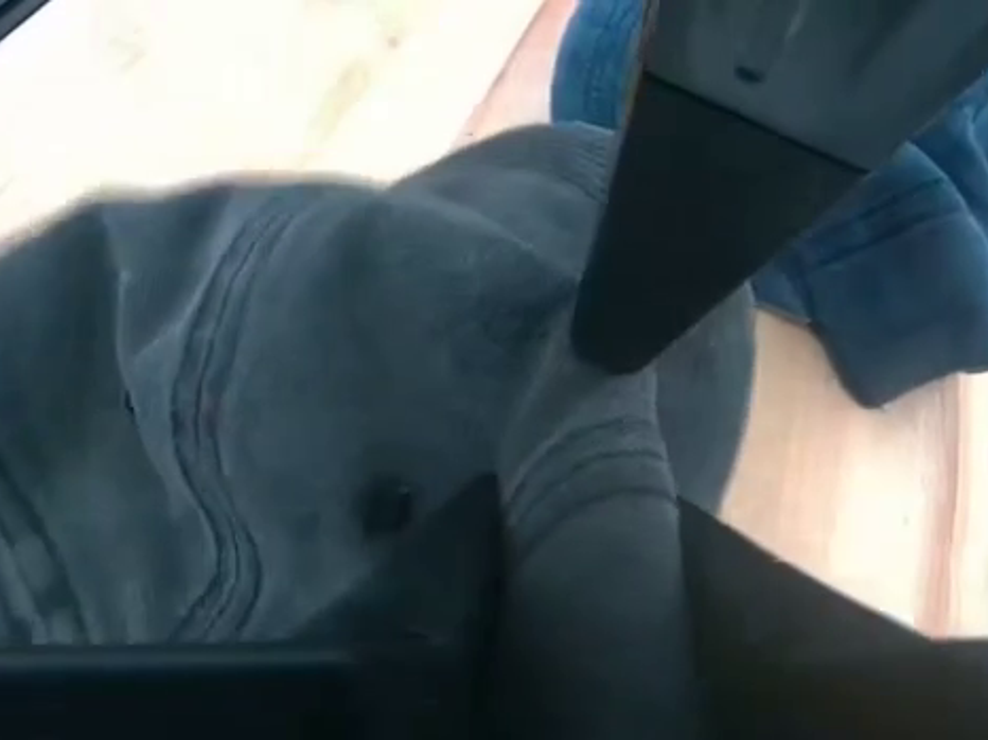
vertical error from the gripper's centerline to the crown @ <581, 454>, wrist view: 13 mm up
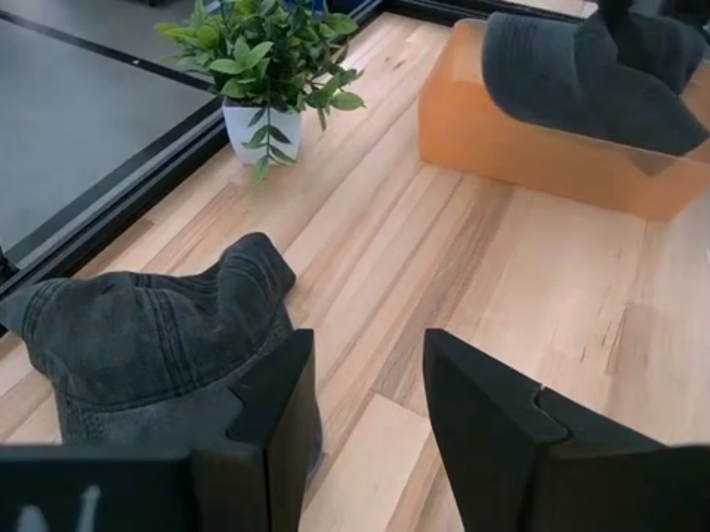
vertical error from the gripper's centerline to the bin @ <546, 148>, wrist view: 15 mm up
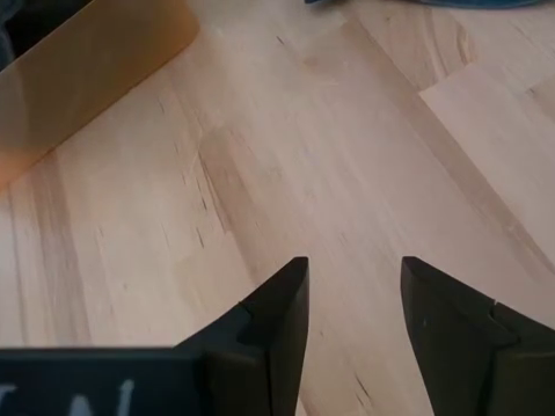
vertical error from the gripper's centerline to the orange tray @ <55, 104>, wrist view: 36 mm up
